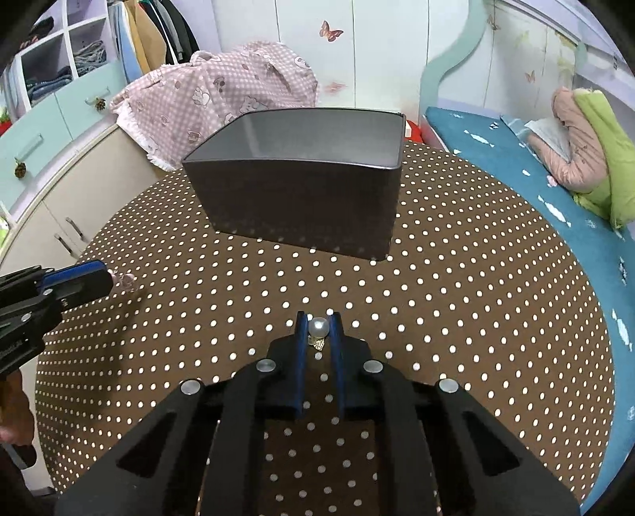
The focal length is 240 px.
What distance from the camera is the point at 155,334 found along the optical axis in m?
0.14

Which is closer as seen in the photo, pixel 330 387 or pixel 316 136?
pixel 330 387

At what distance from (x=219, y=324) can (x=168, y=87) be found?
32.54 inches

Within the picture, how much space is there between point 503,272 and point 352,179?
127 millimetres

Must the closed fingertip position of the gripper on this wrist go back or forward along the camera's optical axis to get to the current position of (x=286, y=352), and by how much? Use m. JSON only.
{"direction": "back", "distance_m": 0.040}

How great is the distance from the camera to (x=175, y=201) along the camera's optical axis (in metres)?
0.23

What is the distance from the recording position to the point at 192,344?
5.16 inches

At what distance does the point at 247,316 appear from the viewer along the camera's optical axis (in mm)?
142

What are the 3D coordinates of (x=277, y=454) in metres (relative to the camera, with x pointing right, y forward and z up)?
(-0.019, 0.090, -0.095)

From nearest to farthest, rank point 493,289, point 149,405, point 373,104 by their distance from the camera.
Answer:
point 149,405 → point 493,289 → point 373,104

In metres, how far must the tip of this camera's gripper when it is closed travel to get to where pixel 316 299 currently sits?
0.02

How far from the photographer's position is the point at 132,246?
19.7cm

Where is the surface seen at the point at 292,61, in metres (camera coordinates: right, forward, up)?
(-0.108, 0.827, 0.881)

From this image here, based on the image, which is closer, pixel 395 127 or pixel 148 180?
pixel 395 127

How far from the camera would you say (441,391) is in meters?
0.06

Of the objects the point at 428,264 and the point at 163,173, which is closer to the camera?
the point at 428,264

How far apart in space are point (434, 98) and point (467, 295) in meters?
1.41

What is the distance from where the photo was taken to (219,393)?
6.9cm

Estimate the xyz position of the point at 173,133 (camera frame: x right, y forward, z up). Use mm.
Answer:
(-495, 660, 434)

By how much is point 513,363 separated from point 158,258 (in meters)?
0.27

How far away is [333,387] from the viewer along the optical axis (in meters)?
0.11

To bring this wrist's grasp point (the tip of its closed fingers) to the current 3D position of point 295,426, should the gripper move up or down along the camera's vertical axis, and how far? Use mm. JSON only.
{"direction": "down", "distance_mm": 45}

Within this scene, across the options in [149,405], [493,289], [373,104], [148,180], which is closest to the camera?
[149,405]

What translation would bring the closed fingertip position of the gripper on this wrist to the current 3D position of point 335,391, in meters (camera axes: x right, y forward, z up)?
(0.008, -0.020, -0.029)

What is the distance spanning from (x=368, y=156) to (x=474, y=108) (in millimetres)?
1532

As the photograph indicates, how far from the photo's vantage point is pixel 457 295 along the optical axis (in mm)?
134

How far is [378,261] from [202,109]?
29.40 inches
